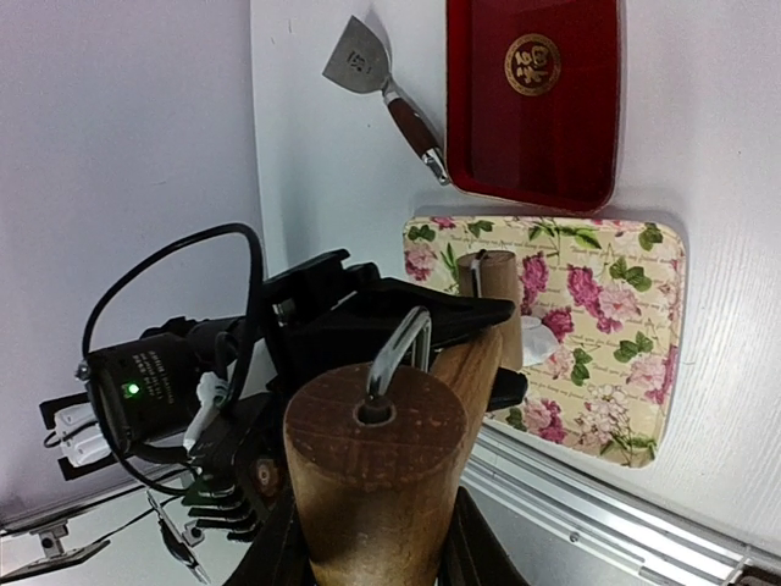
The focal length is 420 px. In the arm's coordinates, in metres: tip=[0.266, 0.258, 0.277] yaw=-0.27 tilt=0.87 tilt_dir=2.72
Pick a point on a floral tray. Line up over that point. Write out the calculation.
Floral tray: at (603, 281)
Where the gripper would land: (667, 278)
Offset right in the image ≈ -0.053 m
Offset up in the image ≈ -0.016 m
Image right, in the arm's axes = (cos(yaw), sin(yaw)) = (cos(-0.27), sin(-0.27)) = (0.964, -0.267)
Image up, in the arm's axes = (-sin(yaw), cos(yaw)) = (0.267, 0.964)
Move = offset right × image right + offset up × image up = -0.053 × (0.964, -0.267) + (-0.016) × (0.267, 0.964) = (-0.055, -0.001) m
New position = tip + move = (0.266, 0.258) + (-0.055, -0.001) = (0.211, 0.257) m
Distance to move = √((-0.055)² + (-0.001)²) = 0.055 m
Lined up to begin with (within 0.02 m)? 0.055 ≥ 0.02, so no
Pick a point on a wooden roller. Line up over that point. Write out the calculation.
Wooden roller: at (375, 487)
Where the gripper would land: (667, 278)
Offset right in the image ≈ 0.016 m, after correcting for the viewing angle (in raw pixels, the point is left of the landing spot)
Offset up in the image ≈ 0.031 m, after correcting for the viewing angle (in raw pixels, the point is below the landing spot)
Image right, in the arm's axes = (cos(yaw), sin(yaw)) = (cos(-0.27), sin(-0.27)) = (0.964, -0.267)
Image up, in the arm's axes = (-sin(yaw), cos(yaw)) = (0.267, 0.964)
Move = offset right × image right + offset up × image up = 0.016 × (0.964, -0.267) + 0.031 × (0.267, 0.964) = (0.024, 0.026) m
New position = tip + move = (0.266, 0.258) + (0.024, 0.026) = (0.290, 0.284) m
Distance to move = √(0.024² + 0.026²) = 0.035 m
Lined up to begin with (within 0.02 m)? 0.035 ≥ 0.02, so no
